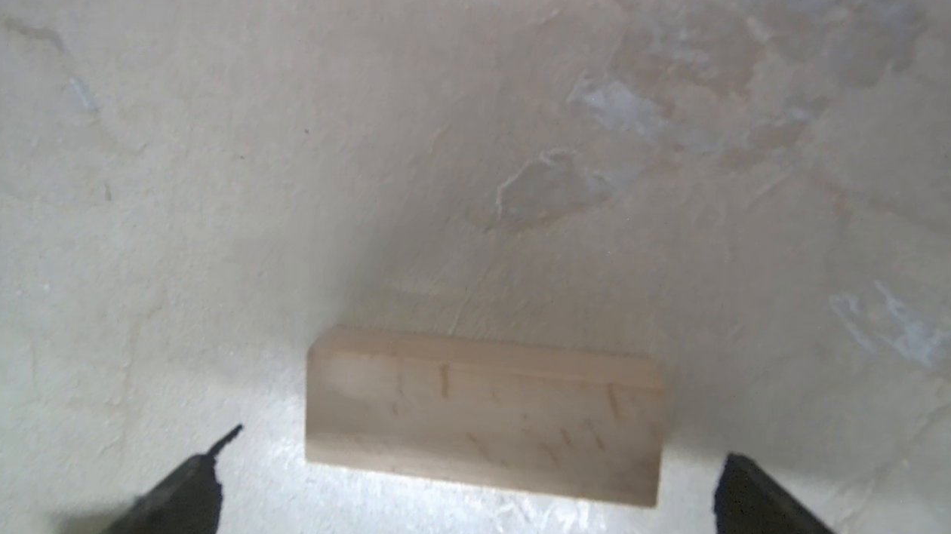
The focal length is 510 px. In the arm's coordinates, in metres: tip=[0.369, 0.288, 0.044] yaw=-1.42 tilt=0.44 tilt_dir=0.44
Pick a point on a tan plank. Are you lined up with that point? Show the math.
Tan plank: at (485, 426)
Going straight down, the gripper lands at: (470, 456)
Gap right in the image ≈ 0.003 m
Gap up in the image ≈ 0.007 m
Image right, in the arm's axes = (cos(yaw), sin(yaw)) = (cos(-1.42), sin(-1.42)) = (0.150, -0.989)
Image up, in the arm's axes = (-sin(yaw), cos(yaw)) = (0.989, 0.150)
Move = gap right × image right + gap up × image up = 0.003 × (0.150, -0.989) + 0.007 × (0.989, 0.150) = (0.007, -0.002) m
Goal = tip + move = (0.369, 0.288) + (0.007, -0.002) = (0.376, 0.286) m
Distance to move = √(0.007² + (-0.002)²) = 0.007 m
Lined up (within 0.02 m)? 0.007 < 0.02, so yes
